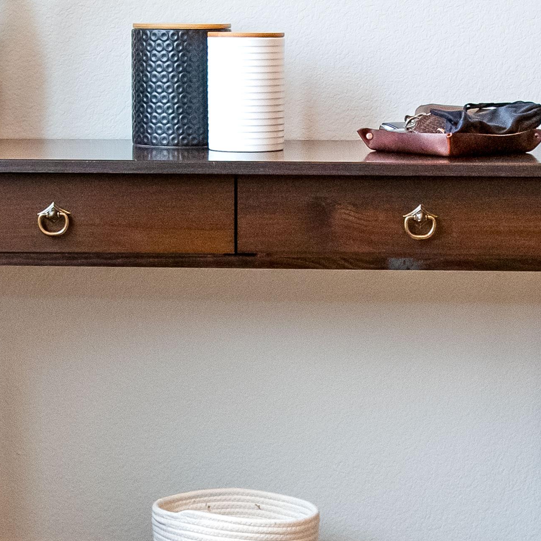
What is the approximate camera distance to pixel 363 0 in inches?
77.7

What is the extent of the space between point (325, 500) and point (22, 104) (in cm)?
78

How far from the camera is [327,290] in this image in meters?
2.06

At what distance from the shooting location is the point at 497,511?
82.6 inches

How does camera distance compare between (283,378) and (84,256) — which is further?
(283,378)

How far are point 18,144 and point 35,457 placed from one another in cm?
53

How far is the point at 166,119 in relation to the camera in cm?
184

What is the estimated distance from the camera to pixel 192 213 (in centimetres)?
169

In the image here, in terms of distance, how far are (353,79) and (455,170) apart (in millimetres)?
409

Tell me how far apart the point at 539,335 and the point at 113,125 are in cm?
73

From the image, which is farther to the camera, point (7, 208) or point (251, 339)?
point (251, 339)

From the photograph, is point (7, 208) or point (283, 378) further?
point (283, 378)

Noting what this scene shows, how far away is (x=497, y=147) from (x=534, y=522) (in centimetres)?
68

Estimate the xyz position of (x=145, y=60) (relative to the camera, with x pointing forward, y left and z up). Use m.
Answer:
(1.83, 0.17, 0.29)

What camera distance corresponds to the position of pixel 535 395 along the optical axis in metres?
2.06

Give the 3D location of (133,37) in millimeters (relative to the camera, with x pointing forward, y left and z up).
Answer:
(1843, 192, 327)

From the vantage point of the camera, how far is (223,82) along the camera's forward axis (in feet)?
5.82

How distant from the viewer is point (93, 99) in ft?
6.62

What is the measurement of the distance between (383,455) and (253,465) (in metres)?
0.21

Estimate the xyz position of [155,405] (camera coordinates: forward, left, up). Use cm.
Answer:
(210, 18, -21)

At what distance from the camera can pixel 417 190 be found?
1.68 metres
